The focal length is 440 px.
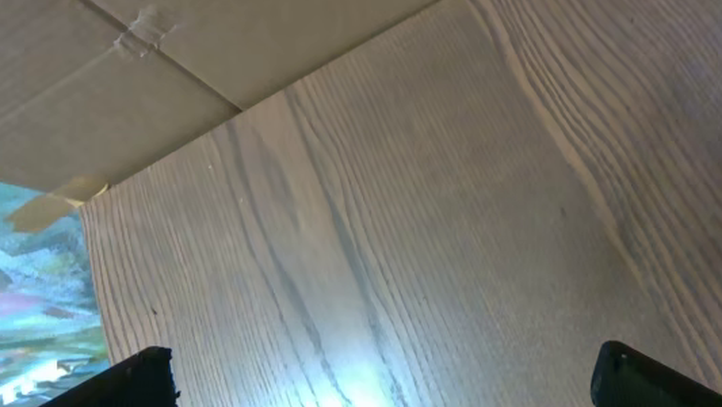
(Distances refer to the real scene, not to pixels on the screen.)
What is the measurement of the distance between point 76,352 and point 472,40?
0.537m

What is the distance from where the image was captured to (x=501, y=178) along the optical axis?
350mm

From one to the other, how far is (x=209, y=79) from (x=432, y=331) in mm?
282

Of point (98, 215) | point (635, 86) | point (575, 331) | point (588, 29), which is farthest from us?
point (98, 215)

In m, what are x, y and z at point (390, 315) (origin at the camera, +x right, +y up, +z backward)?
(0.024, -0.089, -0.349)

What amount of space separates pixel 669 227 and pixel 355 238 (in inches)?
9.31

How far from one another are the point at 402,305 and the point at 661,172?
0.717ft

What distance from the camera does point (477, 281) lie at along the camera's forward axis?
1.105 feet

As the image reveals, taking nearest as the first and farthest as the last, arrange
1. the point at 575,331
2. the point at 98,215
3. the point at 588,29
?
the point at 575,331
the point at 588,29
the point at 98,215

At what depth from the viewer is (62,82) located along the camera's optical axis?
1.085 ft

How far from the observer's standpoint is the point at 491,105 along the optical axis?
368mm

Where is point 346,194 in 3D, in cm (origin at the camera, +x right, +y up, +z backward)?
(-1.3, 0.8, -38.5)

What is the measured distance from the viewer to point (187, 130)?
431mm

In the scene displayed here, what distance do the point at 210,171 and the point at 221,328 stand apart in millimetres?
150

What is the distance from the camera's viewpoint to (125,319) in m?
0.419

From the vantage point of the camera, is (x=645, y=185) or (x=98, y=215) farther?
(x=98, y=215)

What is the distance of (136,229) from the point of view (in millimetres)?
441

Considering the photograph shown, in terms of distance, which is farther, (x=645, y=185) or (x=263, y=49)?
(x=263, y=49)

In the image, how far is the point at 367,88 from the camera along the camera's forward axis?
0.404 metres

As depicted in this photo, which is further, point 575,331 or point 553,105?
point 553,105

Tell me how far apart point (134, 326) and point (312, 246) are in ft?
0.623

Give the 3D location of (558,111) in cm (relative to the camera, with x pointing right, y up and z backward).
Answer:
(16.0, 7.4, -35.0)

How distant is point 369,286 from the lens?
36.0cm
